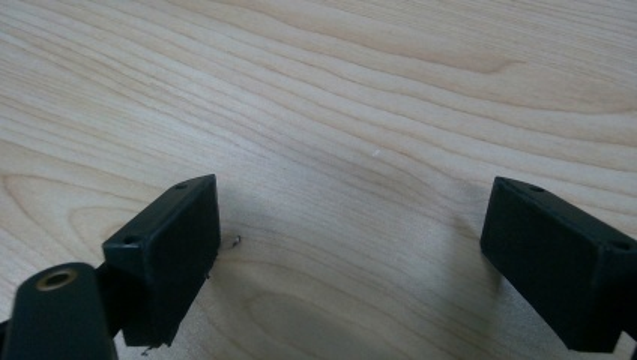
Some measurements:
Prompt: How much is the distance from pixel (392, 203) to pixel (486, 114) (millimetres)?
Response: 53 mm.

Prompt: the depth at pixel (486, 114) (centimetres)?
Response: 12.3 cm.

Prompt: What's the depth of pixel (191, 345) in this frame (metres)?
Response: 0.088 m.

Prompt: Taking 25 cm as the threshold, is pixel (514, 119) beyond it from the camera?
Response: No.

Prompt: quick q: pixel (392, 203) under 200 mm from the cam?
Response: Yes.

